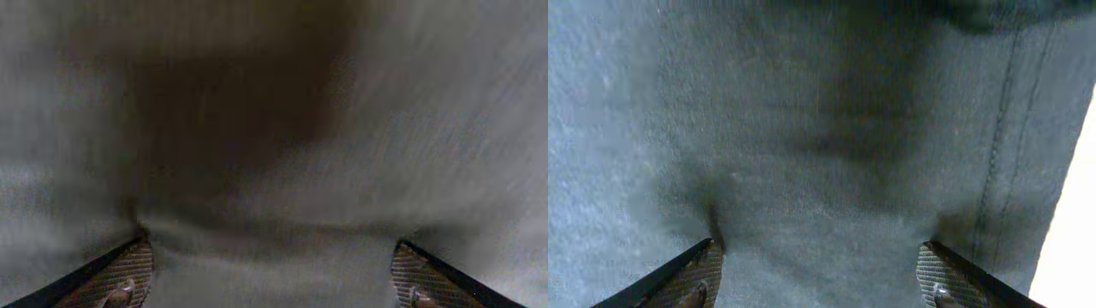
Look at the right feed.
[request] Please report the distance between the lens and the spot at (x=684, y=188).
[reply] 9.2 cm
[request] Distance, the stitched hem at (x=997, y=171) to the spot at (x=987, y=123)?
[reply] 1.6 cm
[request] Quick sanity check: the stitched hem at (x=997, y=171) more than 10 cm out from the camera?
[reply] No
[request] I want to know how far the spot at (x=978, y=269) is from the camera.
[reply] 6.9 cm
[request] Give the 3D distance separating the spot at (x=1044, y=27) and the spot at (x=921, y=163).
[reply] 4.3 cm
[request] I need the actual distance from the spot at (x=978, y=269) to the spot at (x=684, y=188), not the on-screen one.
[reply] 9.0 cm
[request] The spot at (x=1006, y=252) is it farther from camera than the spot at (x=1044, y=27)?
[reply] Yes
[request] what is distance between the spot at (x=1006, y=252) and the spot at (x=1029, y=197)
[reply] 2.3 cm
